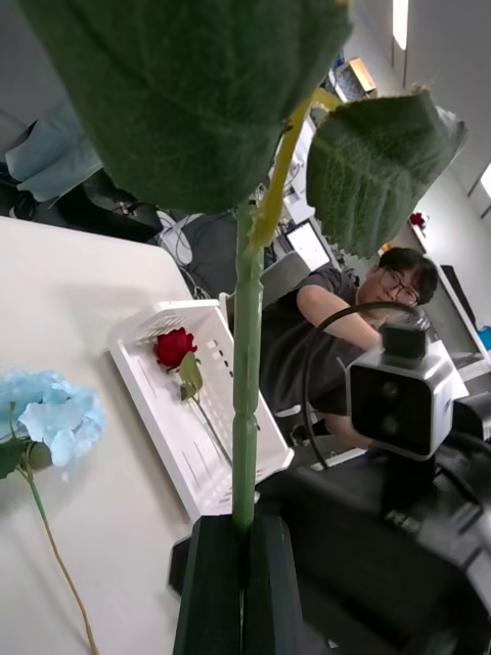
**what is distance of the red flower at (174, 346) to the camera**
723 millimeters

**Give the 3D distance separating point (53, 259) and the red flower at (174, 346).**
245 millimeters

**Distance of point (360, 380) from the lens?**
190 millimeters

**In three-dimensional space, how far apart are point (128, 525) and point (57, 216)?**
1811 millimeters

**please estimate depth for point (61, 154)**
1630 millimeters

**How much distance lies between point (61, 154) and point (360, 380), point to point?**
1804 millimeters

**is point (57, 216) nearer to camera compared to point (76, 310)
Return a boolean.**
false

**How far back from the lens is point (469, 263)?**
4645 millimeters

